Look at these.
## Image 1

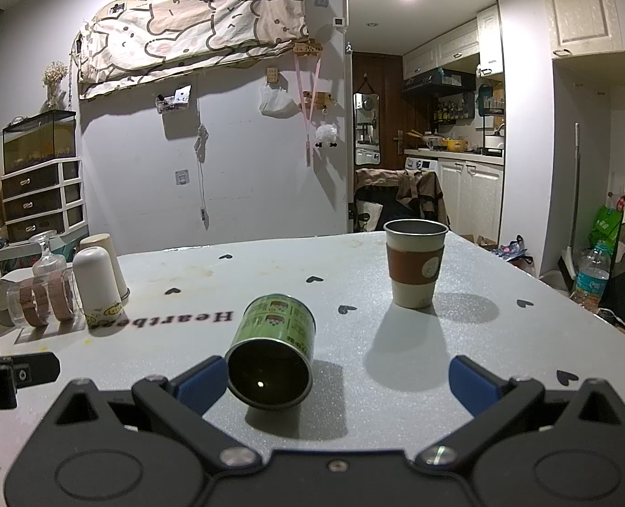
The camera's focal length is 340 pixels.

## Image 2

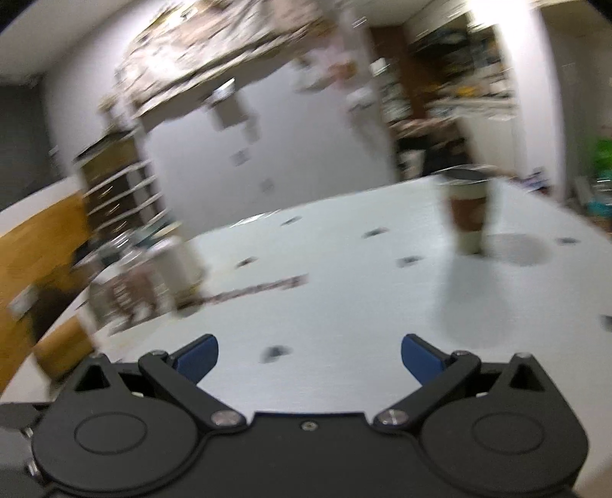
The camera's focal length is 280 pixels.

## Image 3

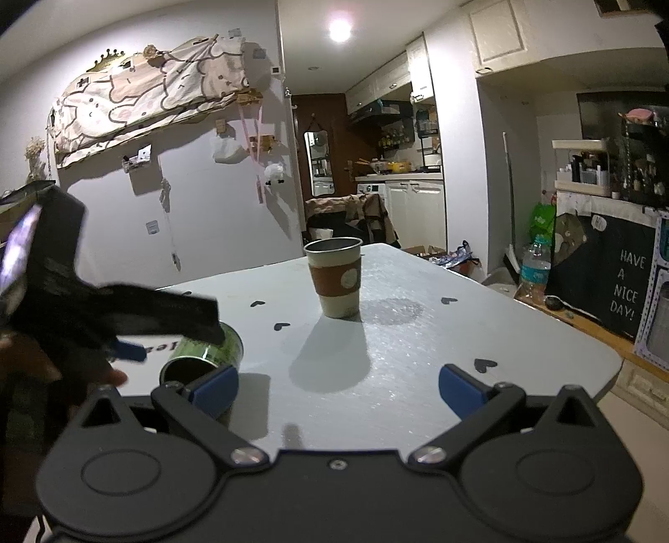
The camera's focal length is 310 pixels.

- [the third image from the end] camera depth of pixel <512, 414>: 6 centimeters
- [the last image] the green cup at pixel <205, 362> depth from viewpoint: 25 centimeters
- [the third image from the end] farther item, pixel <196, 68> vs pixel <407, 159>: pixel <407, 159>
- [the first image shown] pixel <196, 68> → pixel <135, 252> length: 78 centimeters
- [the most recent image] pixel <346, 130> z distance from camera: 326 centimeters
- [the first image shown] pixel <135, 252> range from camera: 132 centimeters
